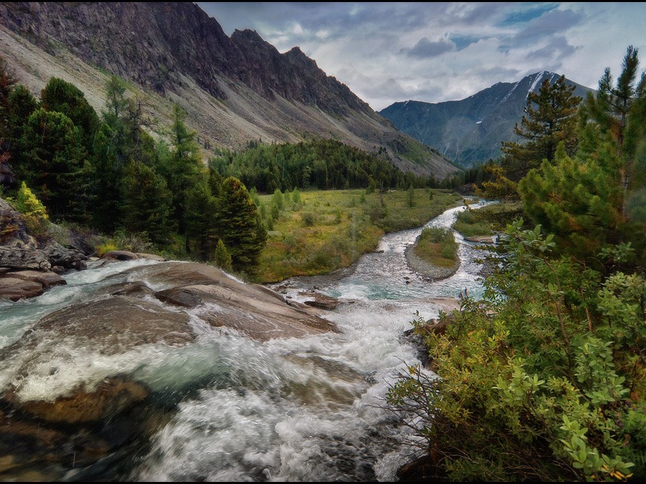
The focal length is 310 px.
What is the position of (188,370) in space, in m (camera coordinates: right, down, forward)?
(-3.26, 3.11, 7.53)

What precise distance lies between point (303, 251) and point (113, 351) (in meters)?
31.4

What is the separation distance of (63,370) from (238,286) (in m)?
9.30

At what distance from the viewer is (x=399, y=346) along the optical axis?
1234cm

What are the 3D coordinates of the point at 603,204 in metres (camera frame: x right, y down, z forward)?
(6.78, -0.91, 7.55)

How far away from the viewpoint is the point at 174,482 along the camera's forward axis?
4916 millimetres

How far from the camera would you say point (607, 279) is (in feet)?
13.3

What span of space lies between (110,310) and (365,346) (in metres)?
8.90

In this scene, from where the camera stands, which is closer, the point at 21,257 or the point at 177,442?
the point at 177,442

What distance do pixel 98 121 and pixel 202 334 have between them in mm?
36768

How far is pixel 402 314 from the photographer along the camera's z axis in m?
17.9

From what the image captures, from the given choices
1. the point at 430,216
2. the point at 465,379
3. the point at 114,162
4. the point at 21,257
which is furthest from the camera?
the point at 430,216

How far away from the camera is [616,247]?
526 cm

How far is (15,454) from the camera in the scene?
16.9 ft

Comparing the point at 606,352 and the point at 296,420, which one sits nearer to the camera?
the point at 606,352

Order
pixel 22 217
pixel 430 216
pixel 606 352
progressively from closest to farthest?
pixel 606 352
pixel 22 217
pixel 430 216

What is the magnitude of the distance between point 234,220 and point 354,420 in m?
26.1

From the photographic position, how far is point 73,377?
269 inches

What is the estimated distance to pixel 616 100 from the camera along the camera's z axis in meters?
8.77

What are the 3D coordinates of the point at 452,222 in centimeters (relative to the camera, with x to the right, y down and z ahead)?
(2604, -387, 6274)

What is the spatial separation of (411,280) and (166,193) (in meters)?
25.9

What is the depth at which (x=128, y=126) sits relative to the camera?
33.3 m

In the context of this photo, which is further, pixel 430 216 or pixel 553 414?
pixel 430 216
